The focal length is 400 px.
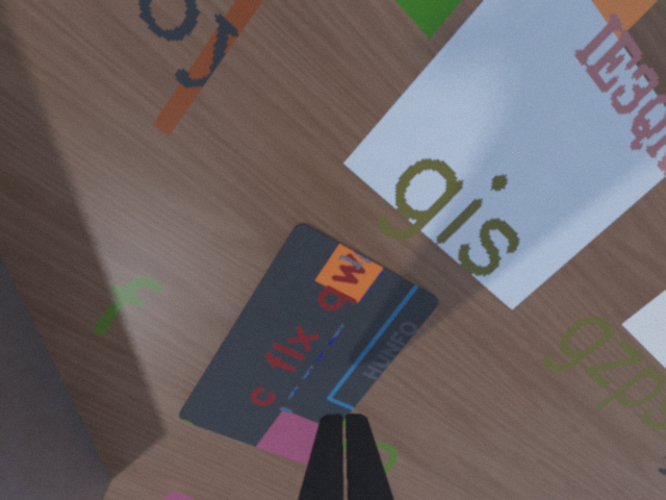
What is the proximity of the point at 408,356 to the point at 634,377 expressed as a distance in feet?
0.299

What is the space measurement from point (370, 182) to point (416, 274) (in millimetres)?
34

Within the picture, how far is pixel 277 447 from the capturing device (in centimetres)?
15.0

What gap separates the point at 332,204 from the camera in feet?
0.372

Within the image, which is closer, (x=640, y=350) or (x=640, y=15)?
(x=640, y=15)

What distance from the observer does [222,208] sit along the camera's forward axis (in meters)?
0.111

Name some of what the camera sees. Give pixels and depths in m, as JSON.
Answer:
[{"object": "card", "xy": [306, 345], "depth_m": 0.132}]

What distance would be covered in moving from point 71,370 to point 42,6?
4.09 inches

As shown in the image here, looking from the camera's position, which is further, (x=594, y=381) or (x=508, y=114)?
(x=594, y=381)

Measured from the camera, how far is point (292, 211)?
0.113 meters

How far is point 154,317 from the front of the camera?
12.3 cm

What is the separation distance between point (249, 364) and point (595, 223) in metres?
0.120

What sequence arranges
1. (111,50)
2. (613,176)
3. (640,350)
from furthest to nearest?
1. (640,350)
2. (613,176)
3. (111,50)

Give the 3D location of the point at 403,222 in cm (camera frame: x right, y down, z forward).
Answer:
(2.1, -0.8, 11.7)

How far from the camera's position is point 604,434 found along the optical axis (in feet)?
0.538

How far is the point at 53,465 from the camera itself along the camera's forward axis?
0.398 feet

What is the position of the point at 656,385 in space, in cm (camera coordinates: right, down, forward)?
(12.6, 5.3, 15.5)

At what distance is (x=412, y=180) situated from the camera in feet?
0.369
